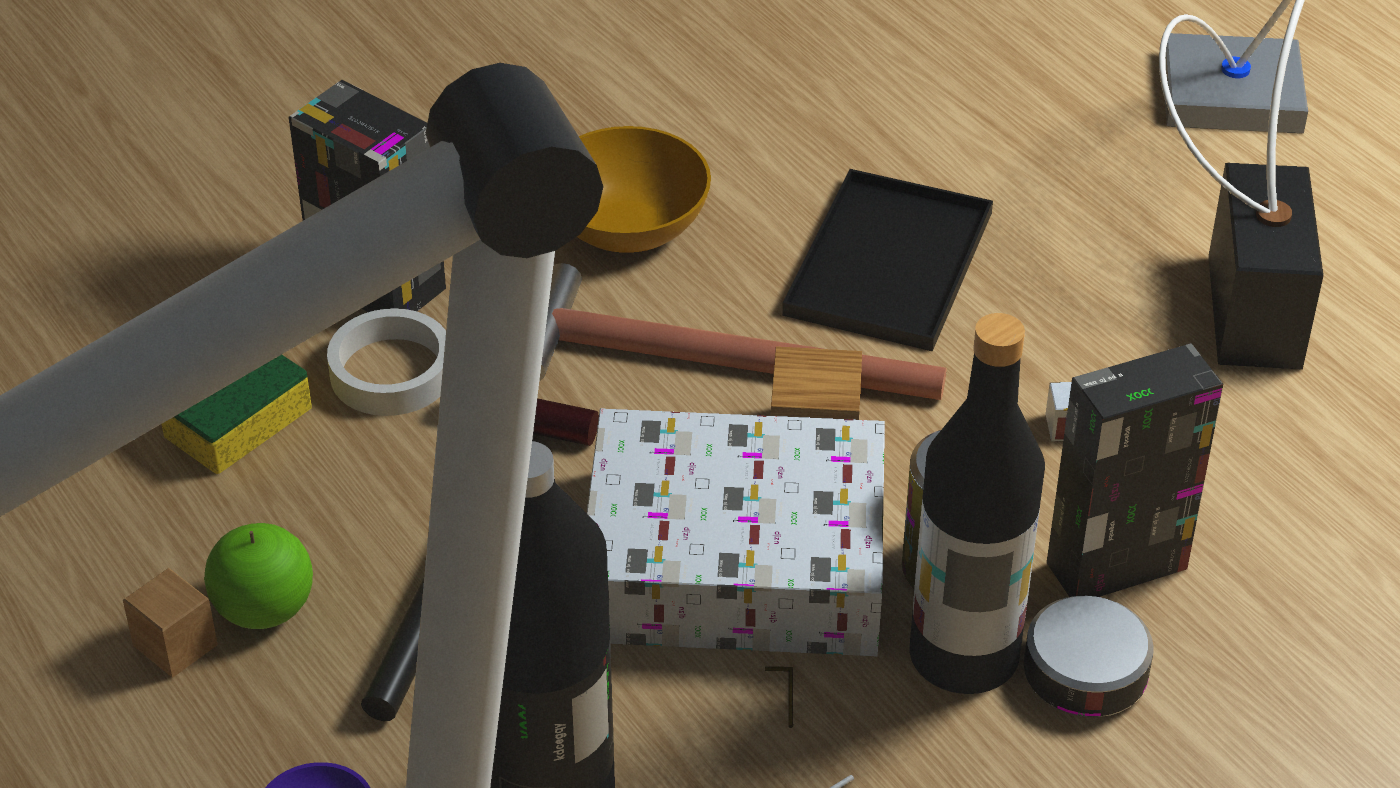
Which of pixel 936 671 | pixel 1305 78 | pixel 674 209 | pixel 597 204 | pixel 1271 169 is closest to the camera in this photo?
pixel 597 204

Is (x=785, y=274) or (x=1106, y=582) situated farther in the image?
(x=785, y=274)

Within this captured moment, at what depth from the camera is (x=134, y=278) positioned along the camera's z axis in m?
2.078

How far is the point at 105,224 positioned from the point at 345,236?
1.053m

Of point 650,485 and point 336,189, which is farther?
point 336,189

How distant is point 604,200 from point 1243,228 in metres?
0.518

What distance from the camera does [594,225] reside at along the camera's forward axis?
2.119 metres

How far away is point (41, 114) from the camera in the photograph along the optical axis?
223.0 cm

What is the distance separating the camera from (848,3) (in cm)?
234.8

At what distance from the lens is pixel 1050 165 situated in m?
2.182

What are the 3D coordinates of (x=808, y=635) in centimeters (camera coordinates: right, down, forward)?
(7.4, 16.5, 178.5)

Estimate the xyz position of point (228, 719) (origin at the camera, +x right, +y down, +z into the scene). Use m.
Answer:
(-0.317, 0.219, 1.756)

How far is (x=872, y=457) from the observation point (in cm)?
184.2

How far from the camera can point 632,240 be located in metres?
2.052

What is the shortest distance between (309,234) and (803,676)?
74.2 cm

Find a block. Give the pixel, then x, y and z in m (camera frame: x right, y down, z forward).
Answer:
(170, 622), at (-0.355, 0.153, 1.752)

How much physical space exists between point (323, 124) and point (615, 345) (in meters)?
0.277

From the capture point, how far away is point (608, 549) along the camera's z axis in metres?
1.778

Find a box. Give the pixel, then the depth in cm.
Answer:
(741,530), 179.1 cm
